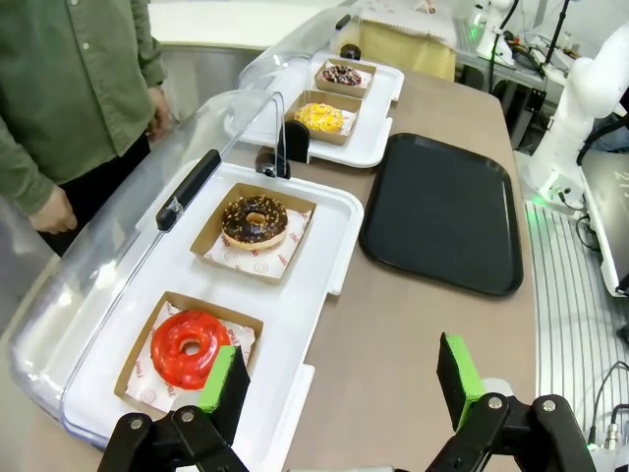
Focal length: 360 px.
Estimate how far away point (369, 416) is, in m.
0.36
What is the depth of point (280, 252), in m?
0.49
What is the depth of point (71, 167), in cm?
57.7
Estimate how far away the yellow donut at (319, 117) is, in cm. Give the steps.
Actual span ≈ 9.2 cm
Opposite edges: (296, 114), (343, 120)
Apparent span = √((343 - 296)² + (120 - 114)²) = 47 px
Depth = focal length × actual span / apparent span = 360 × 9.2 / 47 = 70.5 cm
